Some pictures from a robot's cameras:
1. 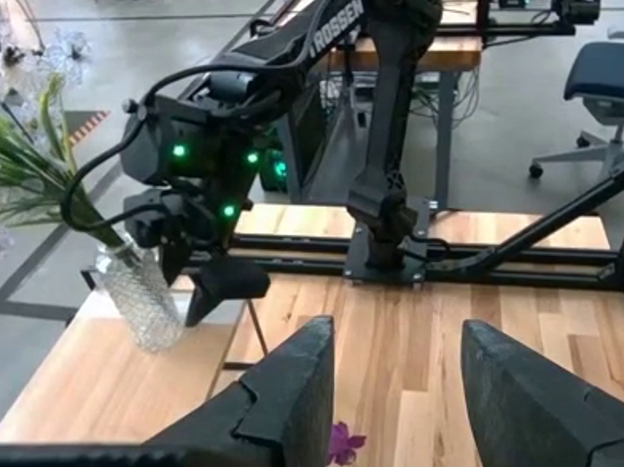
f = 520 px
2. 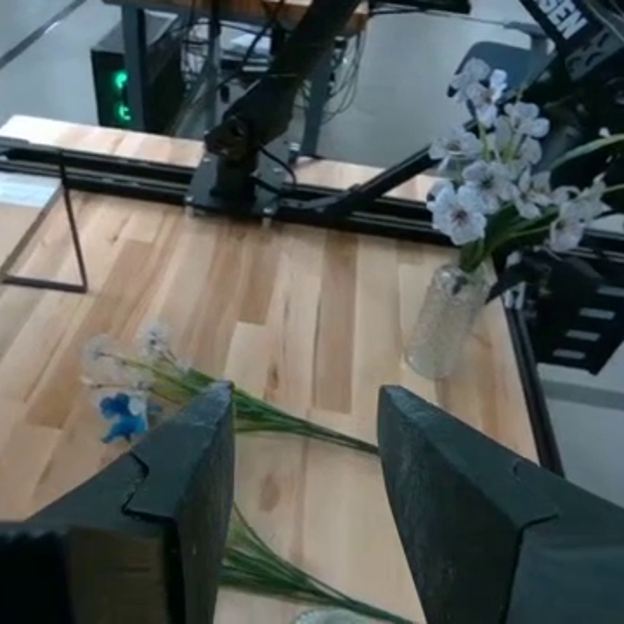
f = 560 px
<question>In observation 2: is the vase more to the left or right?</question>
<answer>Right</answer>
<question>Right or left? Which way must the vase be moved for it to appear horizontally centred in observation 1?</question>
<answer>Right</answer>
